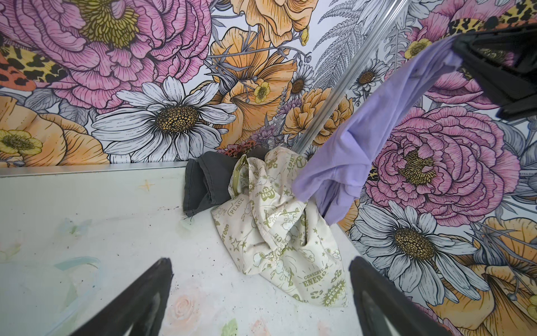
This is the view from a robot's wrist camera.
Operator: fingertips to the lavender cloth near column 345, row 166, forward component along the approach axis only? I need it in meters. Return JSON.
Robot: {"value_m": 0.174}
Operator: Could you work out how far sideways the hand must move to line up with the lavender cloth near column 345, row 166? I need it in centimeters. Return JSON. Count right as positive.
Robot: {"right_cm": 12.2}
